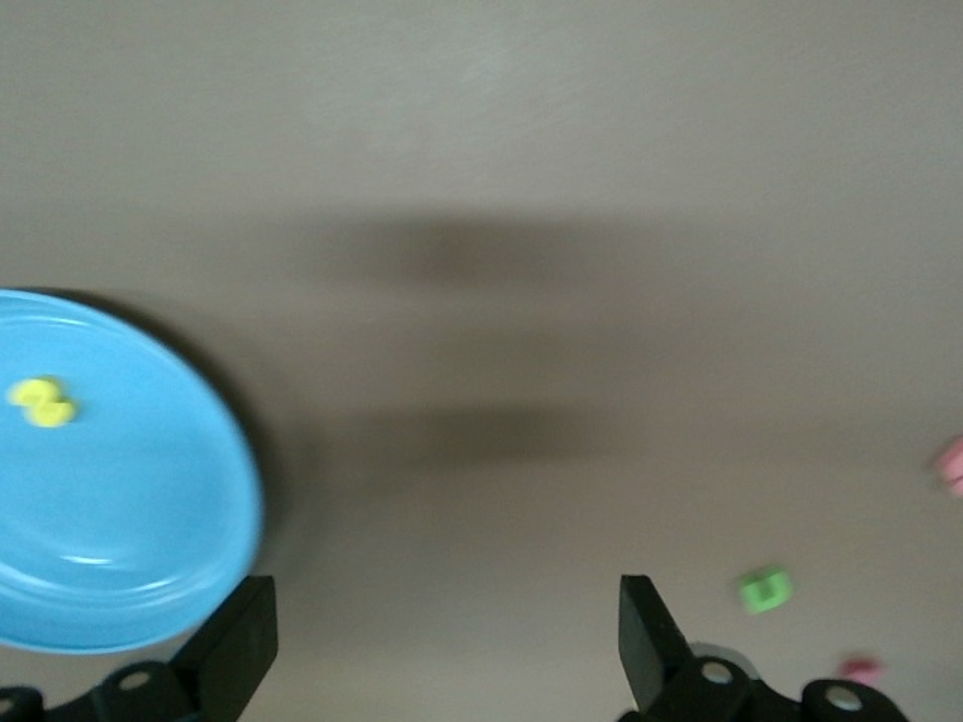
**Question:** What is the projected distance from the fingertips to the blue plate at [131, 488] along the approach direction? Report lengths in centimetres.
**Answer:** roughly 13.4 centimetres

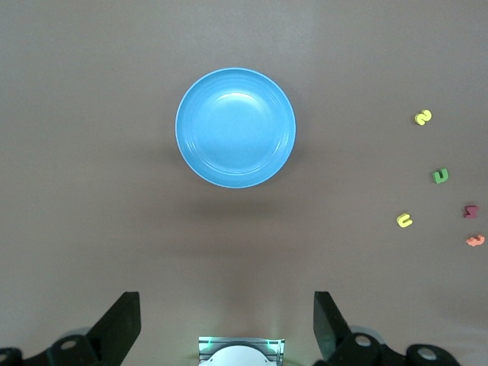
**Question:** What is the projected distance from the fingertips to the blue plate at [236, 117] along the approach direction? Report lengths in centimetres.
**Answer:** roughly 34.6 centimetres

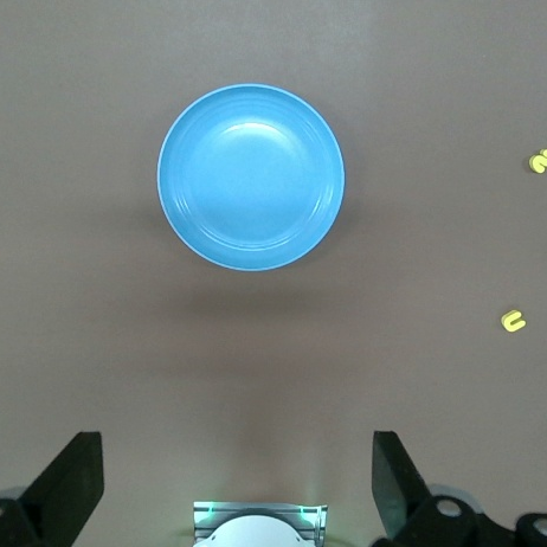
**Question:** What is the projected distance from the fingertips to the blue plate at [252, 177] along the approach direction? Report lengths in centimetres.
**Answer:** roughly 35.0 centimetres

